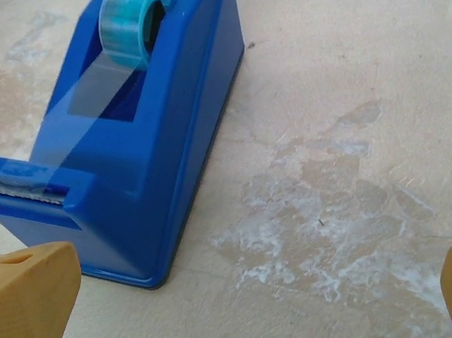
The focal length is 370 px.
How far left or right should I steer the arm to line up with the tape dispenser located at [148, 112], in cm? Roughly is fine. 4 cm to the left.
